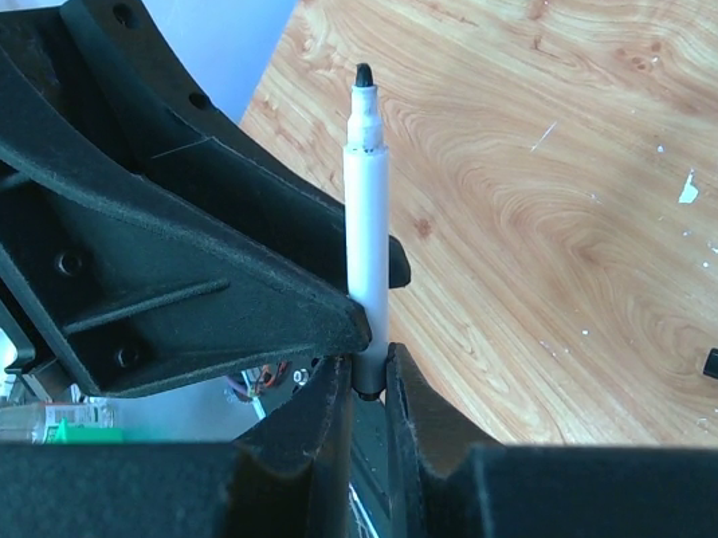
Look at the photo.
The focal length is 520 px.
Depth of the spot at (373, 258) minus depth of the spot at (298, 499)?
approx. 7.6 cm

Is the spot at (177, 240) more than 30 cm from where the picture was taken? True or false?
false

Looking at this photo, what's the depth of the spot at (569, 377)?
approx. 27.8 cm

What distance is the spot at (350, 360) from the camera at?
approx. 13.2 cm

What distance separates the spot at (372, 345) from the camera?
approx. 13.1 cm

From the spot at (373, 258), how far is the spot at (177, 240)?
approx. 4.7 cm

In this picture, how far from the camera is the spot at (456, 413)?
approx. 9.3 cm

